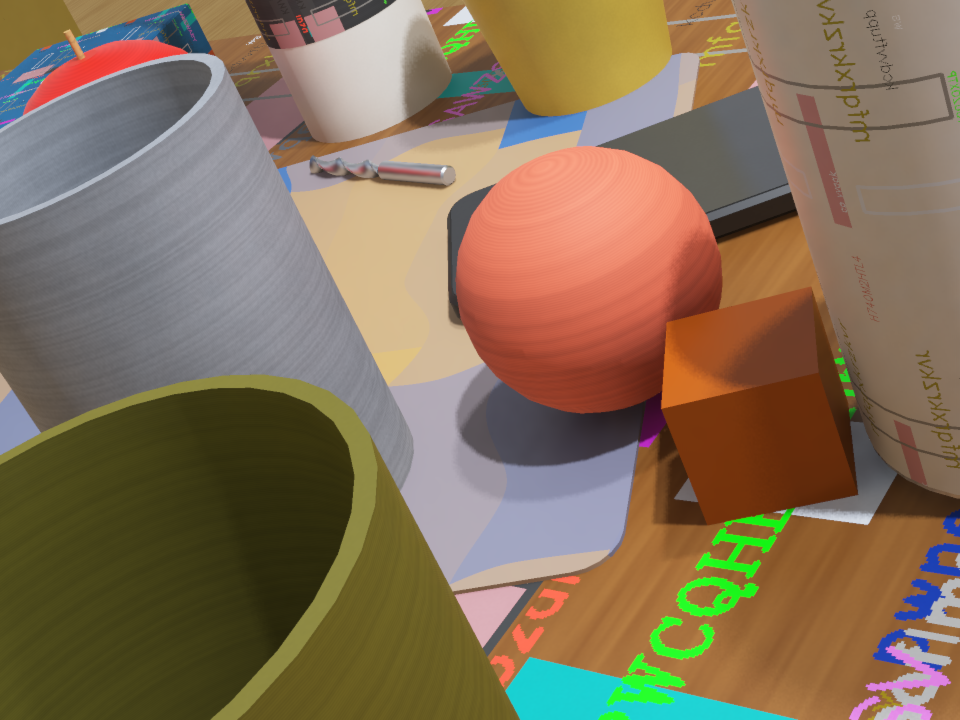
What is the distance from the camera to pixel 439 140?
516 mm

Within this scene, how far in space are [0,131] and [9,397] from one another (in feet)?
0.509

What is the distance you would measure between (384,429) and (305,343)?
0.034m

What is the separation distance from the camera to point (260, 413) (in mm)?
208

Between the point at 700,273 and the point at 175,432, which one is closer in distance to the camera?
the point at 175,432

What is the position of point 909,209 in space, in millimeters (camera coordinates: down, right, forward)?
(-24, 68, 233)

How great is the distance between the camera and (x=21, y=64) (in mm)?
678

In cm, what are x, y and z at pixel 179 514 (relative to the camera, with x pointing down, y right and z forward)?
(2.4, -4.6, 22.6)

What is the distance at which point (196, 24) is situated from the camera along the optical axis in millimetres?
657

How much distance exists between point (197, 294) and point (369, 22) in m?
0.257

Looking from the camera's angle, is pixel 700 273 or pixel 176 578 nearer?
pixel 176 578

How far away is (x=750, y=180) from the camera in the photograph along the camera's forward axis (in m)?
0.386

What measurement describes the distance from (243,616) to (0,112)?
441 mm

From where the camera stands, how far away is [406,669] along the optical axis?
16.8 cm

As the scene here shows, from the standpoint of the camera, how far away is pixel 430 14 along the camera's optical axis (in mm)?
644

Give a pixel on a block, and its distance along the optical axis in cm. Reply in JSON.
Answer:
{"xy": [758, 408], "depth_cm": 27.6}

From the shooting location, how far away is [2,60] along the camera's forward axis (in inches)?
96.97

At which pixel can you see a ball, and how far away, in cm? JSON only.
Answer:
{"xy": [584, 276], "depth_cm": 30.0}

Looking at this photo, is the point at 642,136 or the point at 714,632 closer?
the point at 714,632
